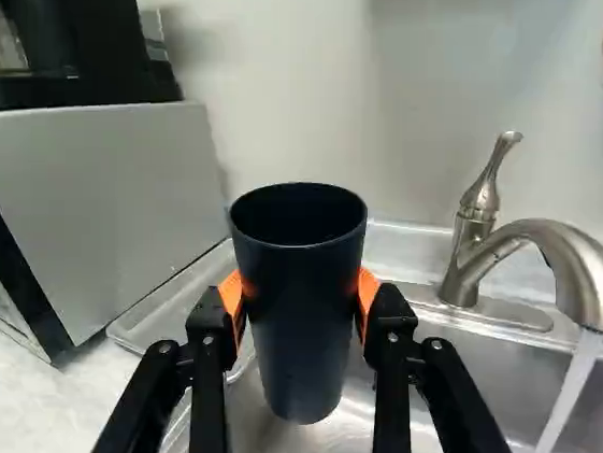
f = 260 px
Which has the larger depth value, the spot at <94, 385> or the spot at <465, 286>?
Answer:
The spot at <465, 286>.
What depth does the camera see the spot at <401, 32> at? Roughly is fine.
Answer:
Around 398 mm.
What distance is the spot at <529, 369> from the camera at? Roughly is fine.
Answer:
Around 369 mm.
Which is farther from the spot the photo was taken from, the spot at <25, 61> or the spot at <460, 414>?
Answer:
The spot at <25, 61>.
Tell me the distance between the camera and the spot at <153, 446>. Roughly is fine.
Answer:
Around 98 mm.
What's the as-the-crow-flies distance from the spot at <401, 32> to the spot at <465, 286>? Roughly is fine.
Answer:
Around 401 mm.
